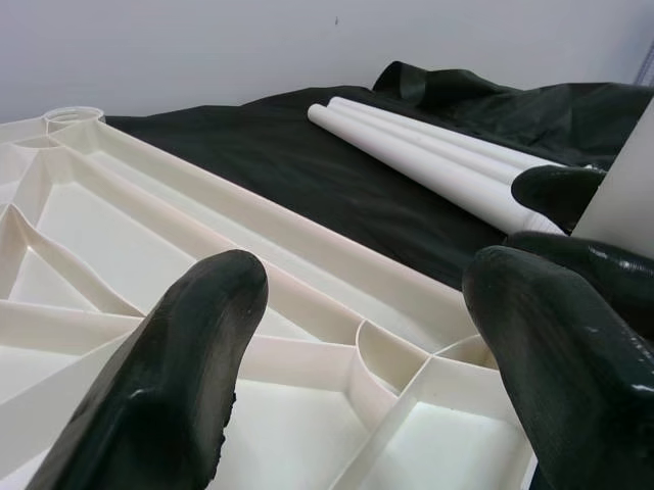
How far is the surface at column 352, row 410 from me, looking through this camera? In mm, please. 182mm
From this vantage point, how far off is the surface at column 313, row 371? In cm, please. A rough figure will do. 19cm
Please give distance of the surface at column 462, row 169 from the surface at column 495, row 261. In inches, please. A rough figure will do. 13in
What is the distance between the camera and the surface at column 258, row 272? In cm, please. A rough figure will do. 10cm
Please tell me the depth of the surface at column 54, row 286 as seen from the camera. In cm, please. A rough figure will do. 25cm
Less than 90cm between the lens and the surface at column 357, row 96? Yes
